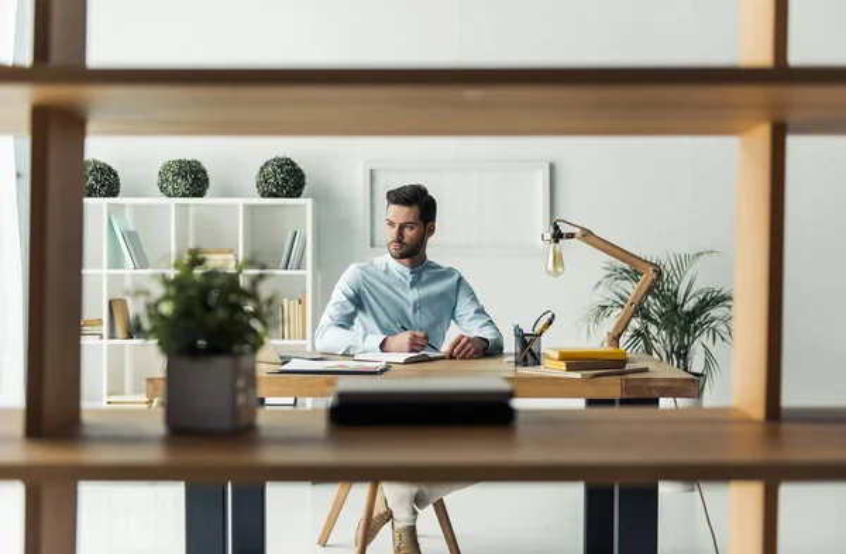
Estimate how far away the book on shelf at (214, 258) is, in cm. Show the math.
Endpoints: (199, 255), (236, 255)
True size: about 20.9 cm
Size in the image = 236 - 199 = 37 px
Focal length: about 960 px
Distance = focal length * true size / size in the image = 960 * 20.9 / 37 = 542.3 cm
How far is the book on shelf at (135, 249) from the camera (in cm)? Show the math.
Endpoints: (128, 229), (142, 269)
True size: about 24.6 cm
Size in the image = sqrt((142 - 128)^2 + (269 - 229)^2) = 42 px
Distance = focal length * true size / size in the image = 960 * 24.6 / 42 = 562.3 cm
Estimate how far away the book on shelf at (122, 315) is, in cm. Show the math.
Endpoints: (119, 297), (121, 339)
True size: about 24.4 cm
Size in the image = sqrt((121 - 119)^2 + (339 - 297)^2) = 42 px
Distance = focal length * true size / size in the image = 960 * 24.4 / 42 = 557.7 cm
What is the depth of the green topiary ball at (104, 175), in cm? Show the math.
Endpoints: (95, 158), (95, 197)
True size: about 22.4 cm
Size in the image = 197 - 158 = 39 px
Distance = focal length * true size / size in the image = 960 * 22.4 / 39 = 551.4 cm
